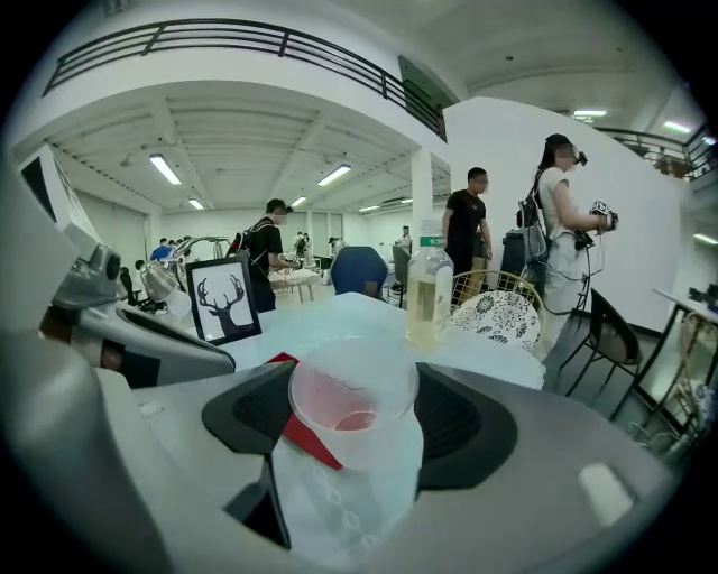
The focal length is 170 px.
The surface at (505, 320) appears at a camera distance of 2 feet.
Of the tray at (300, 436) and the surface at (407, 185), the one in front from the camera's view is the tray at (300, 436).
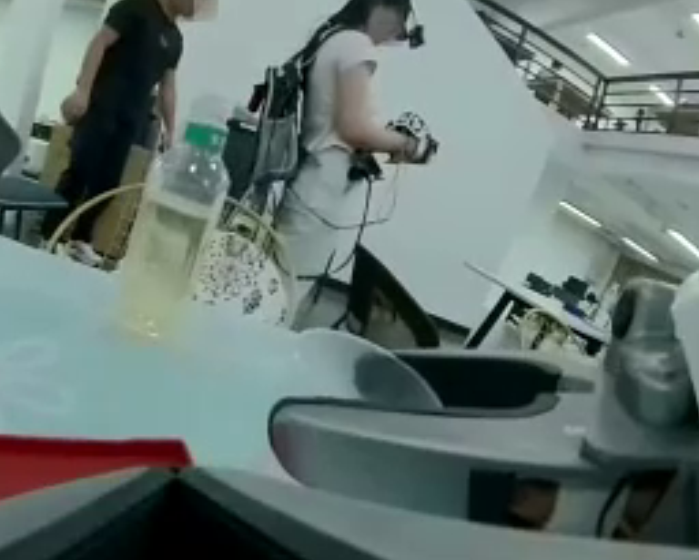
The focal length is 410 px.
The surface at (230, 77) appears at a camera distance of 9 feet.
Of the surface at (290, 490) and the surface at (380, 320), the one in front from the camera's view is the surface at (290, 490).
